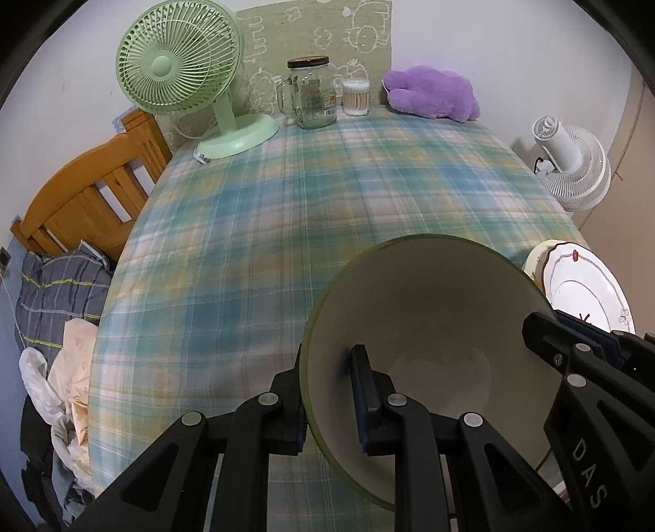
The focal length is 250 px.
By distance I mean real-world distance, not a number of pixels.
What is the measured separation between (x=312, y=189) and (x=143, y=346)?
0.880 feet

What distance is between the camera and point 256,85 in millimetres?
402

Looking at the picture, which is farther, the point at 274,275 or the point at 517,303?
the point at 274,275

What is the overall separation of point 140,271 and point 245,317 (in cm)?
17.6

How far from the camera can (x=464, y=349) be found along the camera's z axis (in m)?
0.138

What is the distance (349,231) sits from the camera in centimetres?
25.7

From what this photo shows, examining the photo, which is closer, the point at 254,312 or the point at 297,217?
the point at 254,312

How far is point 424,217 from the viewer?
26.2 centimetres

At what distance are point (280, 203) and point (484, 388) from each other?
0.278 meters

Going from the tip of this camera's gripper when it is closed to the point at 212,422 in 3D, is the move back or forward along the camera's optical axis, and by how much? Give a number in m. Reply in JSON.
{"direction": "back", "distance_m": 0.062}

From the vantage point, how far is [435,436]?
0.062 meters

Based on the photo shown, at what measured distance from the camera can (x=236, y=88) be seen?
0.397 meters

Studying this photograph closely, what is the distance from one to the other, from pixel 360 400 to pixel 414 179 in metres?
0.304

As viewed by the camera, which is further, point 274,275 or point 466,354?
point 274,275

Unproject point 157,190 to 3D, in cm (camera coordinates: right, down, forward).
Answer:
(-30.6, -16.8, 34.8)

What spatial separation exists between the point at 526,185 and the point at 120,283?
2.049 ft

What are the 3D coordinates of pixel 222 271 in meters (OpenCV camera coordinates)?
(-0.111, -0.015, 0.243)

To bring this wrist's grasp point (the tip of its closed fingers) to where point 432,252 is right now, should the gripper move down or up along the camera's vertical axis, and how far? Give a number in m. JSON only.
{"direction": "up", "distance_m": 0.053}

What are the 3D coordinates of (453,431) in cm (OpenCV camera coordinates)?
(3.9, 4.6, 6.3)

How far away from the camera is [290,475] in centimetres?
14.4

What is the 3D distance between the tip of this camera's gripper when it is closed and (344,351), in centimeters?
1.5

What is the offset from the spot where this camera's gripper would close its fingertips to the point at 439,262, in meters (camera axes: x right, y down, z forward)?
(0.061, -0.047, 0.001)

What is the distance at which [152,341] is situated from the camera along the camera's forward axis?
204mm

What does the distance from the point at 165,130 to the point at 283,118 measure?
0.307m

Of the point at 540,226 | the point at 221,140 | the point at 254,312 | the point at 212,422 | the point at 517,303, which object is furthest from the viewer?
the point at 221,140

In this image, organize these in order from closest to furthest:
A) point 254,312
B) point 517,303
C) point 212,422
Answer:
point 212,422, point 517,303, point 254,312

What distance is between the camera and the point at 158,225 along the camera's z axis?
0.296 metres
